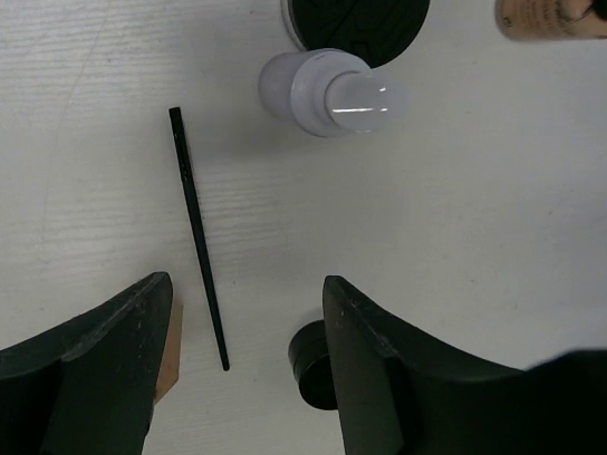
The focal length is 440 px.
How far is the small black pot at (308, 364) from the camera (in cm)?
25.8
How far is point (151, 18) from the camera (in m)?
0.196
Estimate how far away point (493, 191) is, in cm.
25.6
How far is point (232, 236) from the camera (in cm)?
24.3
